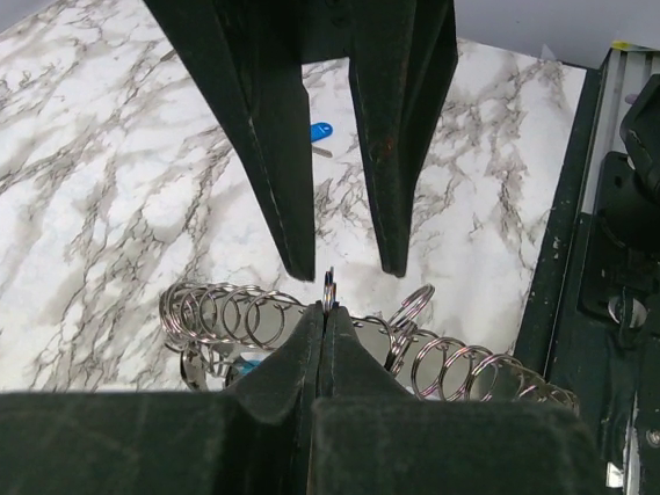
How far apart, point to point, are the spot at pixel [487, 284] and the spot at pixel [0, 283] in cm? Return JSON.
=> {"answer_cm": 41.4}
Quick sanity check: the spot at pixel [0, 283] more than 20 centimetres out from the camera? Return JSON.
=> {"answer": true}
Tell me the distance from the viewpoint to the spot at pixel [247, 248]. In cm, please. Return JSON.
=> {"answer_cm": 40.6}
